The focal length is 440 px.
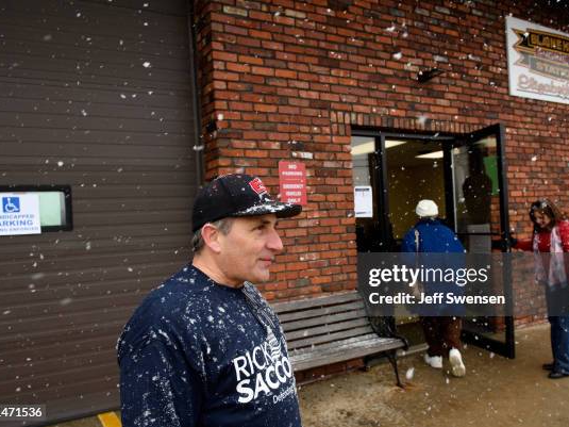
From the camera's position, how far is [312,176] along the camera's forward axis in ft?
15.2

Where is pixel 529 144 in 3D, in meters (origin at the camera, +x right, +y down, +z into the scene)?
(3.46, -0.98, 6.12)

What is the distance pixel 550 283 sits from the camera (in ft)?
14.6

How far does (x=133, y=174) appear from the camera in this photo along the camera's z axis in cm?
419

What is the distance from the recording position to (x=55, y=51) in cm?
394

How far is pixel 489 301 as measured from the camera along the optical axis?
5717mm

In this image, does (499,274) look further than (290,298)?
Yes

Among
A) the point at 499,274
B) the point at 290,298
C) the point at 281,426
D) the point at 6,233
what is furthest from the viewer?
the point at 499,274

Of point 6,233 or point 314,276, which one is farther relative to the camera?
point 314,276

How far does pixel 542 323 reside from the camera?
20.5 ft

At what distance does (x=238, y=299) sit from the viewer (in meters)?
1.53

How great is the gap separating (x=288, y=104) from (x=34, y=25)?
2.36 meters

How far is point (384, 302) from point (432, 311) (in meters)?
0.53

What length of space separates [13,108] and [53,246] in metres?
1.21

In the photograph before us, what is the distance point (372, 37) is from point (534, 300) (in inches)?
169

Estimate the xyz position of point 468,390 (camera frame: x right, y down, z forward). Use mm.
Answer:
(1740, 1668, 4109)

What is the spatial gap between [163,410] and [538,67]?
276 inches

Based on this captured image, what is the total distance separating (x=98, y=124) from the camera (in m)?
4.06

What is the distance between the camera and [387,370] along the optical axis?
4.73 m

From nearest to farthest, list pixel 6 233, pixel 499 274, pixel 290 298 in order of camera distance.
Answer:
pixel 6 233, pixel 290 298, pixel 499 274

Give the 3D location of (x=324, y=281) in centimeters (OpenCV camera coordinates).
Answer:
(43, 72, 466)

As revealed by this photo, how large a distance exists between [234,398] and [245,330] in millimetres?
208
